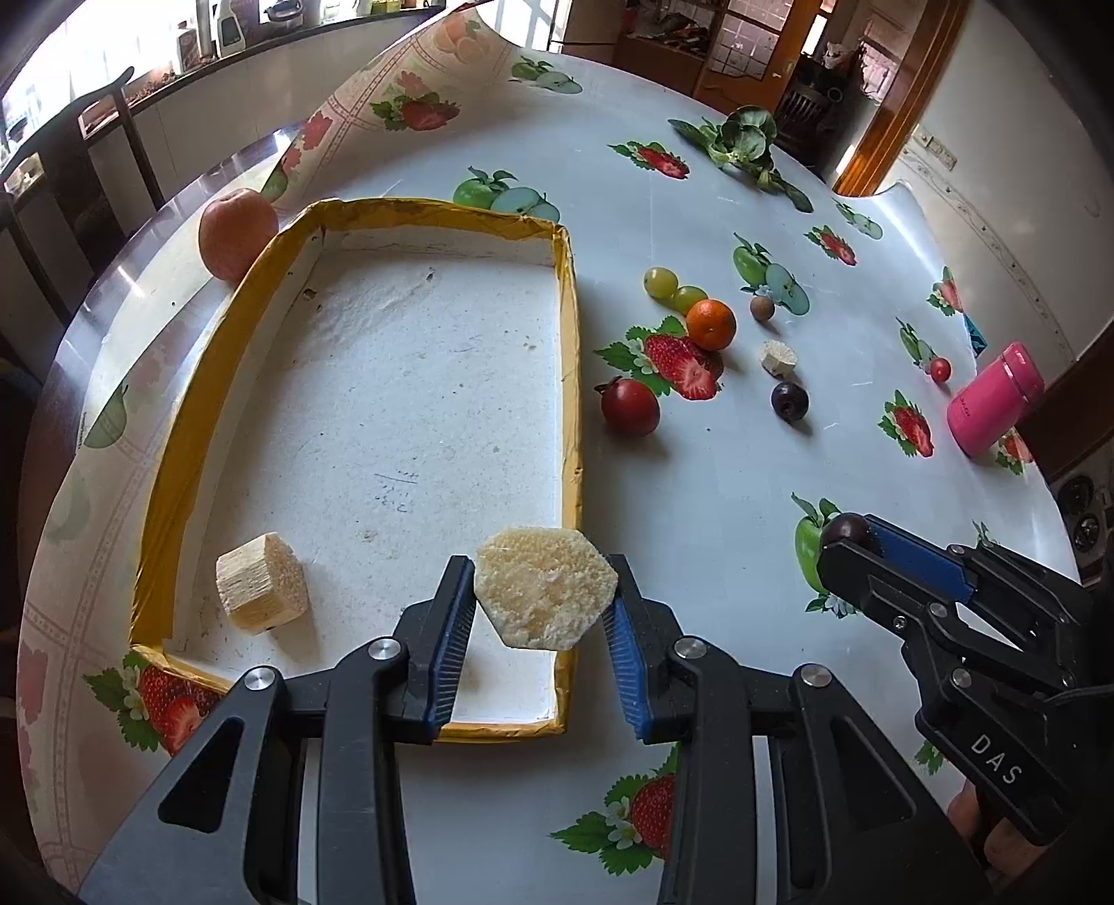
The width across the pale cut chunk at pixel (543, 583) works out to 3 centimetres.
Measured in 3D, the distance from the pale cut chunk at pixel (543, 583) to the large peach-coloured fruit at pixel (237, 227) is 32 centimetres.
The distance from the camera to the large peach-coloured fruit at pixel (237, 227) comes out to 22 centimetres.
